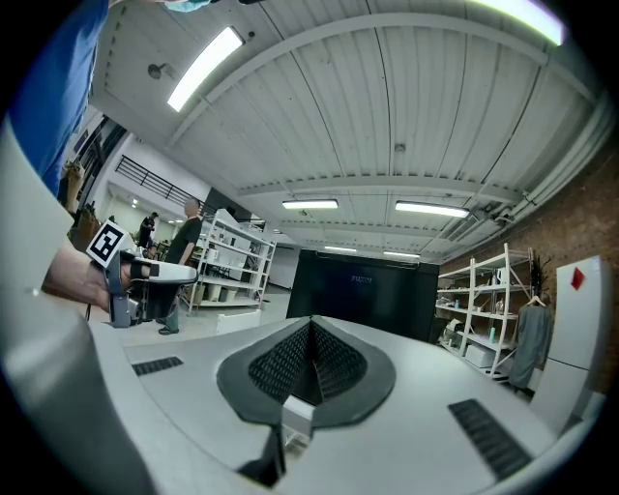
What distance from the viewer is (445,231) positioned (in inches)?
112.06

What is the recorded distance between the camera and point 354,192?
2.636 m

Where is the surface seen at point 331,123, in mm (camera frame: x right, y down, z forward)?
(225, -1447, 1411)

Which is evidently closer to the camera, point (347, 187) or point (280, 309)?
point (347, 187)

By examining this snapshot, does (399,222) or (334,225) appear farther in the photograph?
(334,225)

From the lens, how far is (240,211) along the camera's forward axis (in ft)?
26.637

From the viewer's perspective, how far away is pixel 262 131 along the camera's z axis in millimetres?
1653

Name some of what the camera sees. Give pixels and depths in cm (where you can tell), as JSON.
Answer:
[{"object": "black cabinet", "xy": [364, 289], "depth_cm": 36.3}, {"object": "tall white cabinet", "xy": [580, 329]}]

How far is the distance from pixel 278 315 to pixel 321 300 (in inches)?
142.42

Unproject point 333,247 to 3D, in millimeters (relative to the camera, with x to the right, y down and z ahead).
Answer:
(824, 32, 5650)

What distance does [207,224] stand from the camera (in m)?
2.685

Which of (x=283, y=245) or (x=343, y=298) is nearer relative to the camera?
(x=343, y=298)

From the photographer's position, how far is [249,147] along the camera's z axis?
1.980 meters

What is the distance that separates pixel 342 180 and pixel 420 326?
7.837 feet

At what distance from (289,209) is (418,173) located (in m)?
3.099

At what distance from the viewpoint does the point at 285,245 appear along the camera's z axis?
5674 millimetres

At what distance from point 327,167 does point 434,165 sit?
158.9 centimetres

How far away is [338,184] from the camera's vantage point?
2302 millimetres
